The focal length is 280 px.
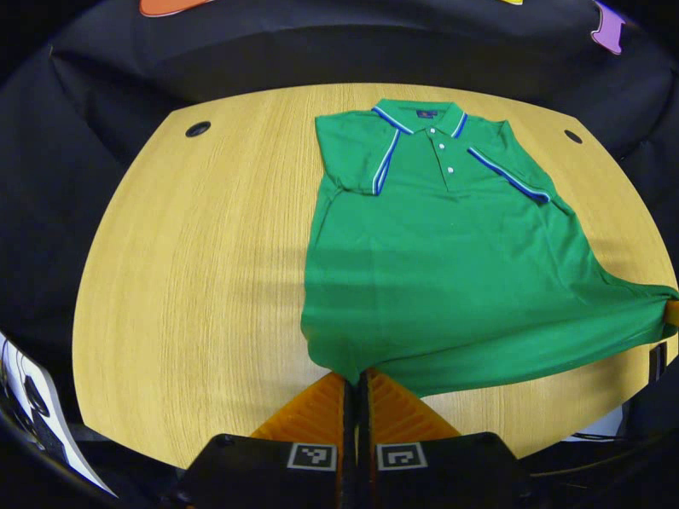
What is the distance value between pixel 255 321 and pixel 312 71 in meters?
0.52

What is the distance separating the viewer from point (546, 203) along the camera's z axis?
0.30m

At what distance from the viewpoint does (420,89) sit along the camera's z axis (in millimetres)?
458

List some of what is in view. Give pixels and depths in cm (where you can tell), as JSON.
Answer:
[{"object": "collar", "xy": [428, 118], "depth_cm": 40.1}, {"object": "green shirt", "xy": [447, 274], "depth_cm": 26.8}, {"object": "tabletop", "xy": [192, 292], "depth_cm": 27.8}, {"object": "hem", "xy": [498, 373]}]

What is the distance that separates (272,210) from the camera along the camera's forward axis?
1.074 feet

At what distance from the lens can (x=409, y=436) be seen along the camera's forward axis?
7.5cm

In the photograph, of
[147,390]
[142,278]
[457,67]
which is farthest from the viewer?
[457,67]

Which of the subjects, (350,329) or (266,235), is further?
(266,235)

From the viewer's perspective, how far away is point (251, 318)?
0.26 meters

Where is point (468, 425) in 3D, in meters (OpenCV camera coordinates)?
(0.120, 0.184, 0.190)

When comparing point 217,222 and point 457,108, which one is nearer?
point 217,222

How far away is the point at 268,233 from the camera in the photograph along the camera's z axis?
0.31 meters

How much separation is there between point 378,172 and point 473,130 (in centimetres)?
22.9

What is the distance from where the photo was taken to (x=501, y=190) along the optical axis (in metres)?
0.32

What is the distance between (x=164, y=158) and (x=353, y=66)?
415 millimetres

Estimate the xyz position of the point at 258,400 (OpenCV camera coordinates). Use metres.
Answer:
(-0.080, 0.158, 0.220)

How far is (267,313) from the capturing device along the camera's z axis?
26.7 cm

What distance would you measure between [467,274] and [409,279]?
0.07 m
